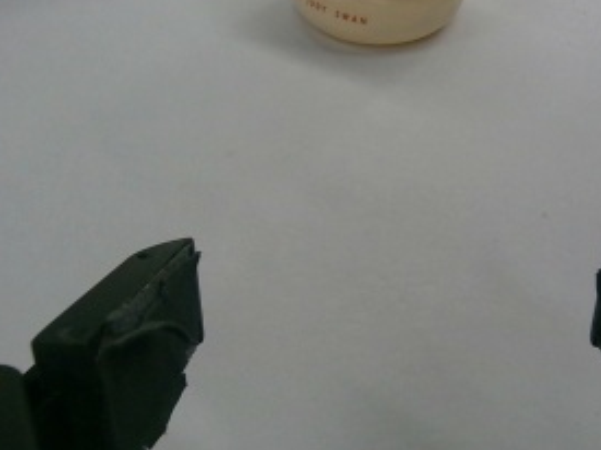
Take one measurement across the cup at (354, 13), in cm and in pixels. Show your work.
Physical size ≈ 8.8 cm
Edge pixels: (298, 13), (455, 13)
Apparent size = 455 - 298 = 157 px
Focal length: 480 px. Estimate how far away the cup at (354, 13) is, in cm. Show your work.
Distance from the camera = focal length · physical size / apparent size = 480 · 8.8 / 157 = 26.9 cm
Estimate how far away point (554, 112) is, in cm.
24.2
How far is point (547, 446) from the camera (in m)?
0.153
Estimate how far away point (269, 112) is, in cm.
23.8
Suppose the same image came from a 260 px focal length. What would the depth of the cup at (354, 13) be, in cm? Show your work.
Distance from the camera = focal length · physical size / apparent size = 260 · 8.8 / 157 = 14.6 cm
